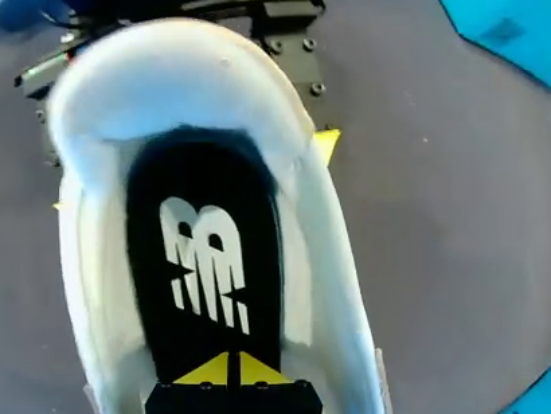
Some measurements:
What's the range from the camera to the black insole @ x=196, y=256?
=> 4 inches
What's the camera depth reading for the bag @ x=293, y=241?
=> I can't see the bag here.
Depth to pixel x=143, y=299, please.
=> 4 inches
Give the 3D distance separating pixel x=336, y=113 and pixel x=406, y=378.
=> 7 inches
